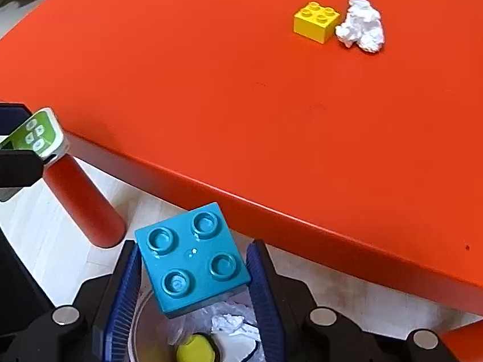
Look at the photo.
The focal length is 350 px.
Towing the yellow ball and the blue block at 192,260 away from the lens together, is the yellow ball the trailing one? No.
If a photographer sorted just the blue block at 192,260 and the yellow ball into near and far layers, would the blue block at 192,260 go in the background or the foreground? The foreground.
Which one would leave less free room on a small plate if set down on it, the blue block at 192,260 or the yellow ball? The yellow ball.
